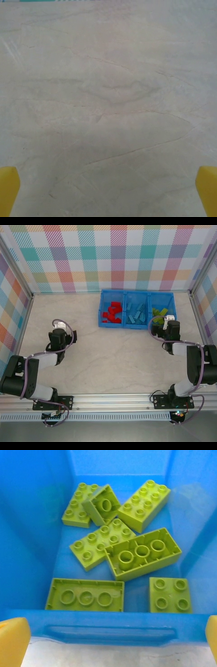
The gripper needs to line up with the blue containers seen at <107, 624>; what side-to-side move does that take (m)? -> Just about 0.005 m left.
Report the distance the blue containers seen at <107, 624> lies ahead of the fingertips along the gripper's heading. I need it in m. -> 0.005 m ahead.
